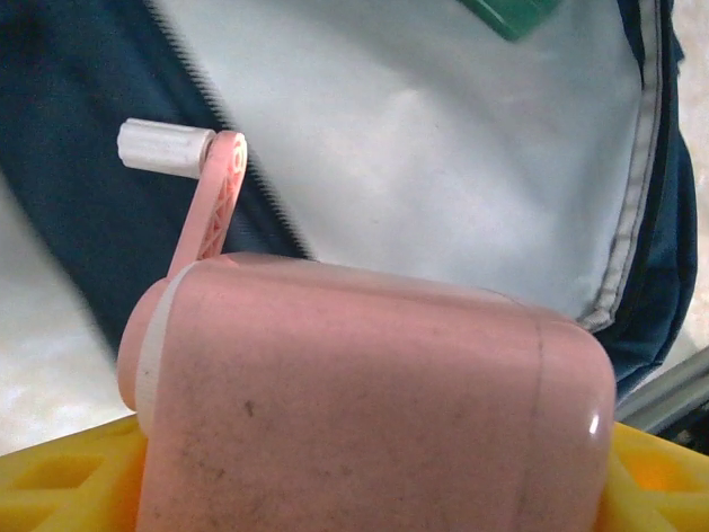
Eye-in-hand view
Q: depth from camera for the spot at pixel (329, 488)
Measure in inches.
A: 2.2
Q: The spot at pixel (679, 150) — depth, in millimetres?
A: 253
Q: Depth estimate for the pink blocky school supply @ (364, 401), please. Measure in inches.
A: 2.2
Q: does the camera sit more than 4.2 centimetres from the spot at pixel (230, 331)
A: Yep.
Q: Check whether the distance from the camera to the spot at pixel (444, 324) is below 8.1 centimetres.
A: Yep.
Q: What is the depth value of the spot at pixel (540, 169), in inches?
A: 9.9
